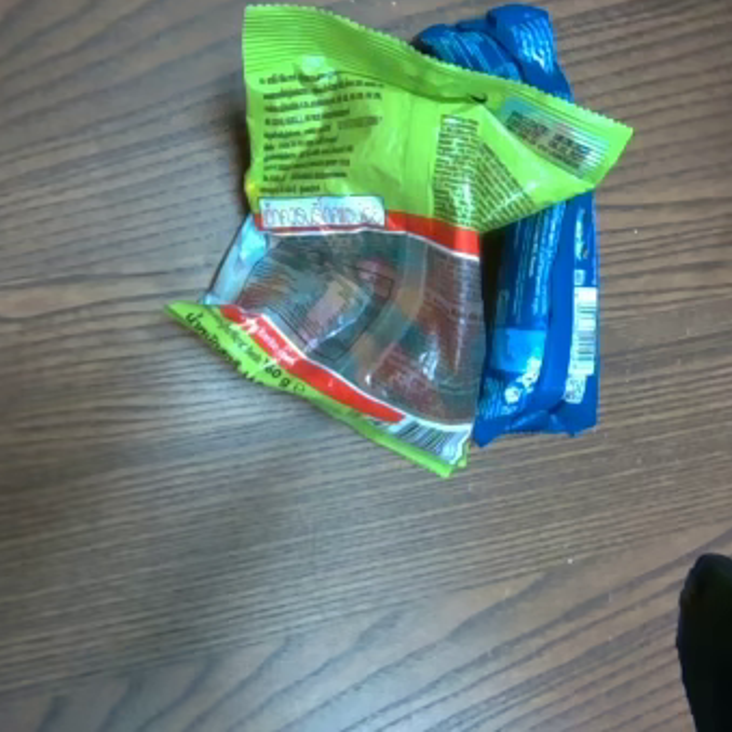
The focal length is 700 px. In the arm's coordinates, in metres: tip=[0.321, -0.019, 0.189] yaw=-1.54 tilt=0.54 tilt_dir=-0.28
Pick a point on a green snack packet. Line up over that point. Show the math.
Green snack packet: at (415, 150)
Spot straight below the gripper: (214, 452)
Offset right in the picture ≈ 0.064 m
Offset up in the picture ≈ 0.111 m
Picture right, in the arm's axes = (cos(yaw), sin(yaw)) = (cos(-1.54), sin(-1.54)) = (0.031, -1.000)
Picture up, in the arm's axes = (-sin(yaw), cos(yaw)) = (1.000, 0.031)
Move = offset right · picture right + offset up · picture up = 0.064 · (0.031, -1.000) + 0.111 · (1.000, 0.031) = (0.113, -0.061) m
Target = tip + move = (0.321, -0.019) + (0.113, -0.061) = (0.434, -0.080) m
Length of the move = √(0.113² + (-0.061)²) = 0.128 m
Lined up already (within 0.02 m)? 0.128 ≥ 0.02, so no
